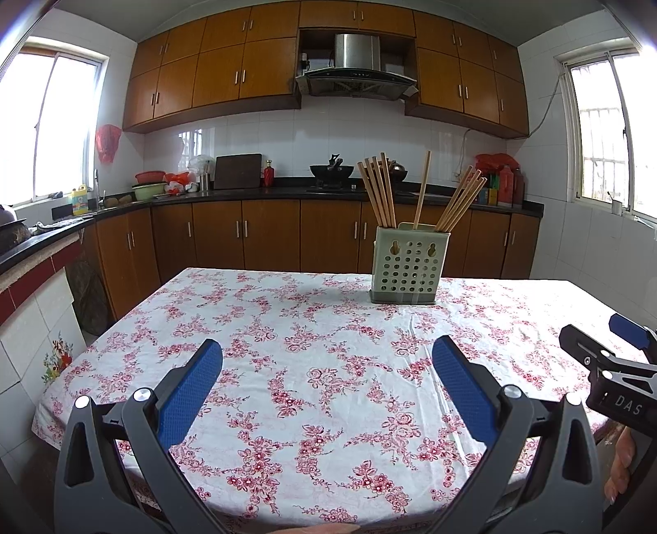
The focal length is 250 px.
Does the spot at pixel <260, 370> appear closer to the camera than the spot at pixel <136, 114> in this picture? Answer yes or no. Answer: yes
Check whether the distance from the camera to the spot at pixel <423, 427> is below 30 cm. Answer yes or no. Answer: yes
How far is the spot at pixel <341, 447> from where the picture was taken, in cm? Roughly is fine. Reply in plain English. Answer: 19 cm, roughly.
please estimate depth for the spot at pixel <134, 369>
In cm, please. Roughly is fine. Reply in plain English. Answer: Roughly 24 cm from the viewpoint.
The spot at pixel <132, 231> closer than 70 cm to the lens? Answer yes or no. Answer: no
i need the depth for the spot at pixel <141, 99>
In cm, please. Roughly is fine. Reply in plain English. Answer: Approximately 138 cm.
What is the true 3D distance from the spot at pixel <141, 99> to the spot at pixel <132, 231>, in cm? Roughly is fine. Reply in plain English. Answer: About 126 cm.
